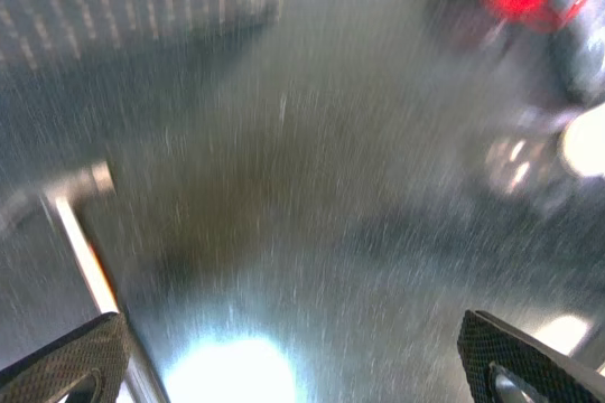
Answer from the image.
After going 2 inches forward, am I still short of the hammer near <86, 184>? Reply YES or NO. YES
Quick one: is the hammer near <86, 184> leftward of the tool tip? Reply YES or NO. YES
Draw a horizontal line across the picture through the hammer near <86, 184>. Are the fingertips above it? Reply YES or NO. NO
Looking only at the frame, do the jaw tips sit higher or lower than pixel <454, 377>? higher
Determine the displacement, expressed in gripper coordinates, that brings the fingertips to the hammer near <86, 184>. 5.3 inches left, 0.9 inches down, 5.3 inches forward
